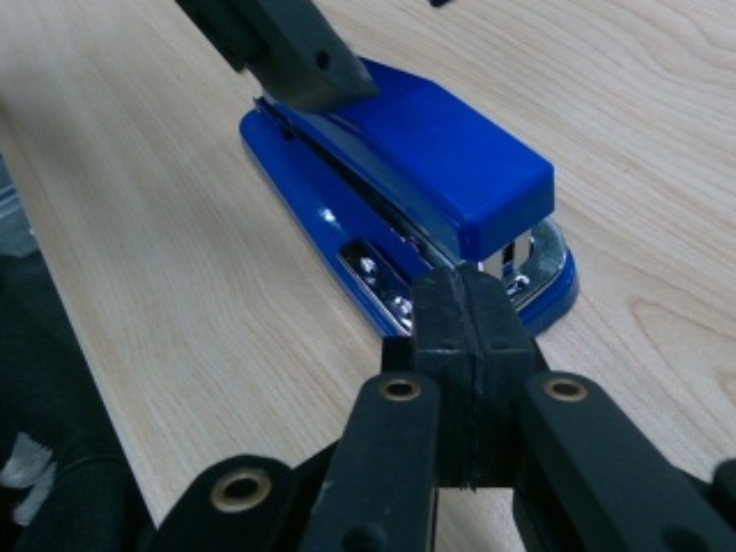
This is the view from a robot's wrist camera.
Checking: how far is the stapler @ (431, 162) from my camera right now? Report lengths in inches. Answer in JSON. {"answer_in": 4.0}
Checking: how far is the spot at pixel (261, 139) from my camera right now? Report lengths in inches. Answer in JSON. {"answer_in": 7.3}
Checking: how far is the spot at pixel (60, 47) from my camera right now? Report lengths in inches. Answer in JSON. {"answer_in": 10.8}
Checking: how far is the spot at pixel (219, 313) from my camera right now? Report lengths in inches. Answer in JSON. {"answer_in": 6.3}
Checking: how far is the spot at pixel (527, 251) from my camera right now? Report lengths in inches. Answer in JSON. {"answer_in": 5.2}
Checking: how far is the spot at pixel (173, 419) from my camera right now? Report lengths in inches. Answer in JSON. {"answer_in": 5.6}
